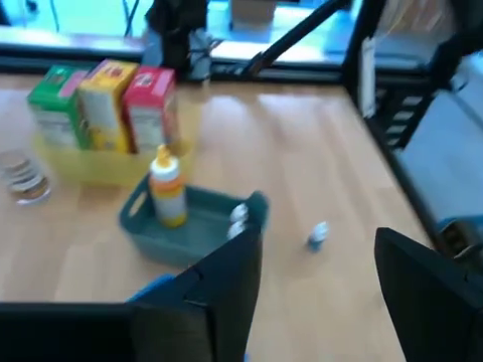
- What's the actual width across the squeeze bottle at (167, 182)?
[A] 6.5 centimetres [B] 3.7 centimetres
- B
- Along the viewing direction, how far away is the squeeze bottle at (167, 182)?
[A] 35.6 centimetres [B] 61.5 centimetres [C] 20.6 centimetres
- A
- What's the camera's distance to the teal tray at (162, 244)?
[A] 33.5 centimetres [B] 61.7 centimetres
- A
